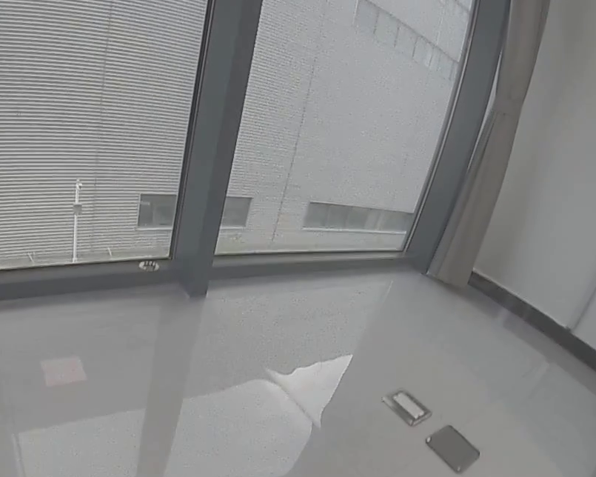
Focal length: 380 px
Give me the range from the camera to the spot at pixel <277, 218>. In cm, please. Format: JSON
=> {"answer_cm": 155.9}
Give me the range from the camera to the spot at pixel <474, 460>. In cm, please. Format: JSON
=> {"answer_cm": 89.6}
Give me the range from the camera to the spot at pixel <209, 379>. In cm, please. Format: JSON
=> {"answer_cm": 87.0}
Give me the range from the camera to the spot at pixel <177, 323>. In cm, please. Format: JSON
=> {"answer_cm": 105.4}
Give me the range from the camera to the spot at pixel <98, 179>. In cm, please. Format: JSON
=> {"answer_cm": 104.3}
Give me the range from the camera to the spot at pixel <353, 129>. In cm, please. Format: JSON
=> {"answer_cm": 166.8}
